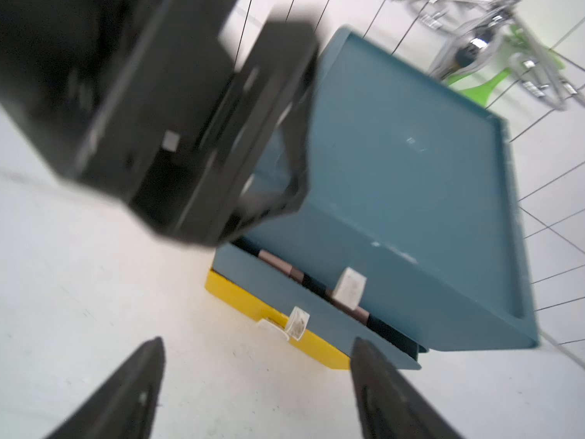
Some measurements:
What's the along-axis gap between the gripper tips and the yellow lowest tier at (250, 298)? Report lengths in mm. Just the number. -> 144
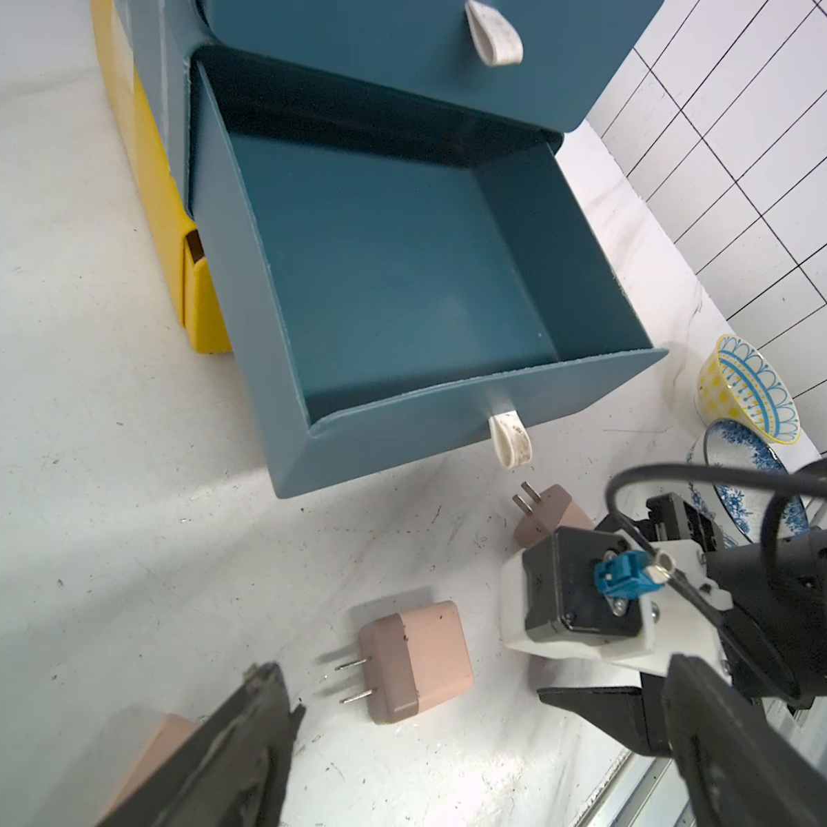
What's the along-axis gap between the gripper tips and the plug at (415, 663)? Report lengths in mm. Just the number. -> 79
